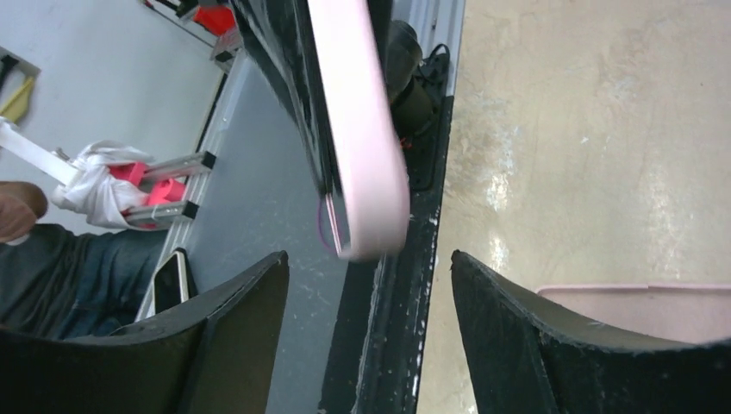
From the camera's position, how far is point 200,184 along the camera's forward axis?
74.7cm

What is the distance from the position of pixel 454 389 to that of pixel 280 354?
0.731ft

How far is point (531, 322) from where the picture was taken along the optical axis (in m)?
0.08

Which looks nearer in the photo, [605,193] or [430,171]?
[605,193]

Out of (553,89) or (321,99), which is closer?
(321,99)

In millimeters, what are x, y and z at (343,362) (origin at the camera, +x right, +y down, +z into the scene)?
(-31, 162, 401)

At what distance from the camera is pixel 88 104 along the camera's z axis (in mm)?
2130

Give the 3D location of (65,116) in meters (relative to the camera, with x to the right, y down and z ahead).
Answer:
(-1.702, -0.527, 2.046)

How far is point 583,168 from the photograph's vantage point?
13.57 inches

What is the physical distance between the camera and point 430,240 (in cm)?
40.5

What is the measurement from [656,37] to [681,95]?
0.238 ft

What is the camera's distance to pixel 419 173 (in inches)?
17.42

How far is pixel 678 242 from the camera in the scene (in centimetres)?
28.2

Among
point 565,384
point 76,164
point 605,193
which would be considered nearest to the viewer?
point 565,384

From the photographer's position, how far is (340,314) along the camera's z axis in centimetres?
42.9

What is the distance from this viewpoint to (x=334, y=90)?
0.325ft

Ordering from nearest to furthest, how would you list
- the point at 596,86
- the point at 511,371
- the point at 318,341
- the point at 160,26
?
the point at 511,371 → the point at 596,86 → the point at 318,341 → the point at 160,26

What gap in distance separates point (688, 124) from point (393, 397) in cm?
35.4

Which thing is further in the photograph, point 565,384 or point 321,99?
point 321,99

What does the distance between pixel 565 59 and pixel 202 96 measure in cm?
280.1

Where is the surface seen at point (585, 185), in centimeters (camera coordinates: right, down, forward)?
(19.3, -2.4, 33.7)

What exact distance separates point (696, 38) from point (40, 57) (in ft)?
8.89

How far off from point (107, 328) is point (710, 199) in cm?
111.0
